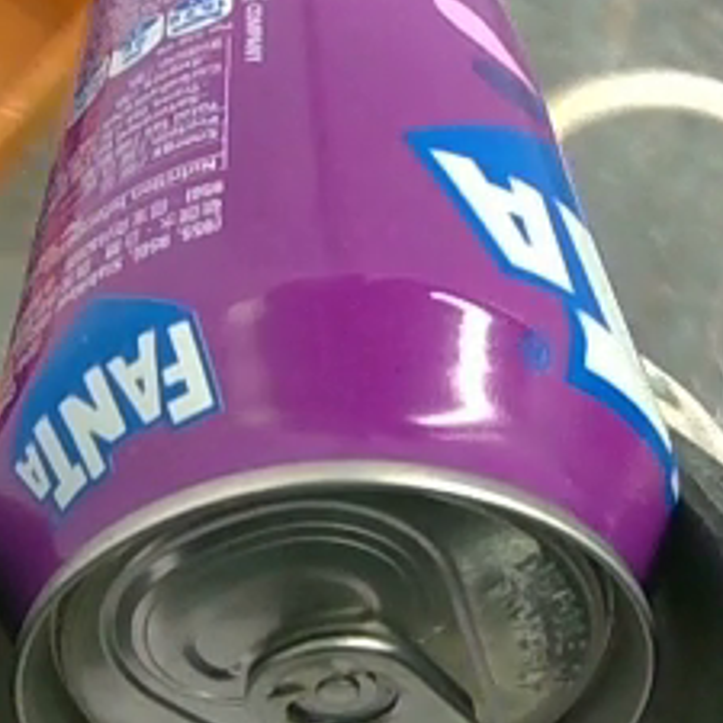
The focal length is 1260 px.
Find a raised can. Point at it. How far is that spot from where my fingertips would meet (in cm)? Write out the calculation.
Where the fingertips would meet: pixel (330, 433), depth ~ 14.9 cm
Raised can: pixel (300, 274), depth ~ 10.0 cm
Forward = object depth - fingertip depth = 10.0 - 14.9 = -4.9 cm
Right of the fingertips ~ -0.2 cm
Down from the fingertips ~ -1.9 cm
Total distance = sqrt(forward**2 + right**2 + down**2) = sqrt((-4.9)**2 + (-0.2)**2 + (-1.9)**2) = 5.3 cm
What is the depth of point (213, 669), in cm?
10.9
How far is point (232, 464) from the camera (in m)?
0.093
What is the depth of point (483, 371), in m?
0.098
